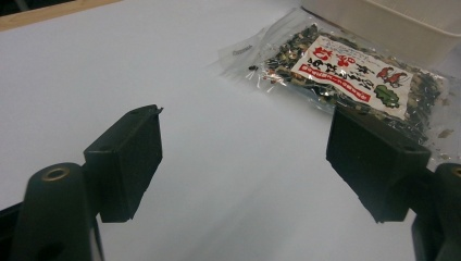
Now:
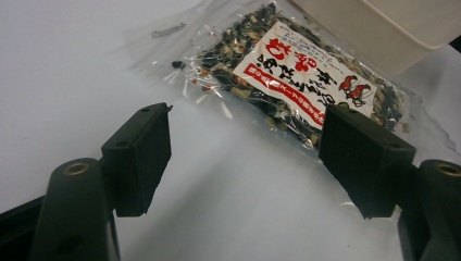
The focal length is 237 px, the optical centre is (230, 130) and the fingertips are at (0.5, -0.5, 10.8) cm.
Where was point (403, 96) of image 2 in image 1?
[442, 80]
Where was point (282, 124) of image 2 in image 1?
[331, 100]
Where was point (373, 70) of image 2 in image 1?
[408, 62]
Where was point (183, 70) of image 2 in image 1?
[256, 71]
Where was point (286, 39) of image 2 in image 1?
[328, 47]
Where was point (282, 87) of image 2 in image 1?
[329, 77]
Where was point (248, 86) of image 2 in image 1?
[303, 78]
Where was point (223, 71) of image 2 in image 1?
[283, 71]
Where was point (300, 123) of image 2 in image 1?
[345, 98]
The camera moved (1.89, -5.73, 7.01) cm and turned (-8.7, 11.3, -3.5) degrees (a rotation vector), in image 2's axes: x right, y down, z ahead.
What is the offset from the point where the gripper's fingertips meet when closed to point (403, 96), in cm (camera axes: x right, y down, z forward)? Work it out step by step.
Same point in image 1: (442, 80)
Lens distortion: small
Corrected for the turn = (442, 80) rotated by (8.7, -11.3, 3.5) degrees = (379, 61)
Parallax in y = 61 - 96 = -35 px
Pixels from centre = 61 - 130 = -69 px
Depth = (focal length × move down - pixels from centre × move ahead) / parallax = (237 × (-5.73) - (-69) × 7.01) / (-35) = (-1358.01 - (-483.69)) / (-35) = -874.32 / (-35) = 25.0 cm
Right of the camera ≈ 18.5 cm
Down from the camera ≈ -3.7 cm
Offset = (right, down, depth) - fingertips = (18.5, -3.7, 25.0) - (0.5, -0.5, 10.8) = (18.0, -3.2, 14.2) cm
Between the fingers? no
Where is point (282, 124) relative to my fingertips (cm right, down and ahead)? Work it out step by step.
Same point in image 1: (331, 100)
Lens distortion: small
Corrected for the turn = (331, 100) rotated by (8.7, -11.3, 3.5) degrees = (284, 70)
Parallax in y = 70 - 124 = -54 px
Pixels from centre = 70 - 130 = -60 px
Depth = (focal length × move down - pixels from centre × move ahead) / parallax = (237 × (-5.73) - (-60) × 7.01) / (-54) = (-1358.01 - (-420.6)) / (-54) = -937.41 / (-54) = 17.4 cm
Right of the camera = (x - centre x) × depth / focal length = (282 - 230) × 17.4 / 237 = 3.8 cm
Down from the camera = (y - centre y) × depth / focal length = (124 - 130) × 17.4 / 237 = -0.4 cm
Offset = (right, down, depth) - fingertips = (3.8, -0.4, 17.4) - (0.5, -0.5, 10.8) = (3.3, 0.1, 6.6) cm
Between the fingers? no
